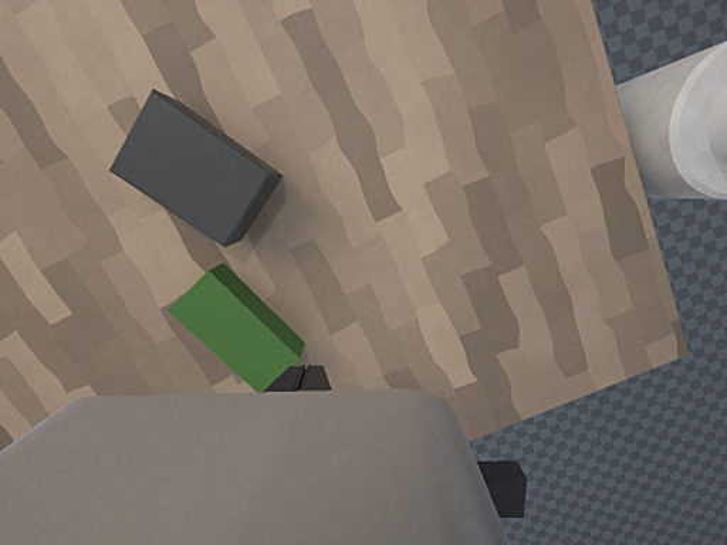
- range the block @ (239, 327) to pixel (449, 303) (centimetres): 14
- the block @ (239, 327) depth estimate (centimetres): 22
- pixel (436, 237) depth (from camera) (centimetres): 23
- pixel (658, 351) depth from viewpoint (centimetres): 25
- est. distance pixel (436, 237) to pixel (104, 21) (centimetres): 23
